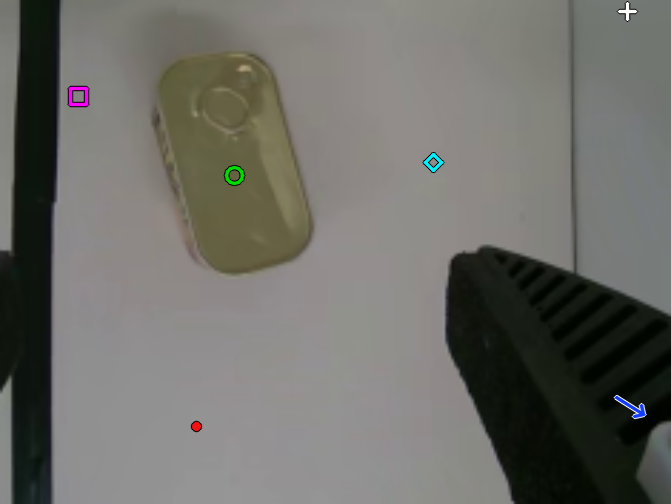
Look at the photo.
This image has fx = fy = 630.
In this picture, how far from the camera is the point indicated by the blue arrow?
Around 0.075 m
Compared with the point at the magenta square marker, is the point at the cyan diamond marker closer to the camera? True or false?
False
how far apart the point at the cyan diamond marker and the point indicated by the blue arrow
Around 0.298 m
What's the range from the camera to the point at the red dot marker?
Around 0.316 m
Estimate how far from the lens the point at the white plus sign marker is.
Around 0.362 m
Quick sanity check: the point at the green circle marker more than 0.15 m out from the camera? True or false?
True
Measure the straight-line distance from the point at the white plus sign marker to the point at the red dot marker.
Around 0.330 m
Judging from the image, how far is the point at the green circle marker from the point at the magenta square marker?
Around 0.094 m
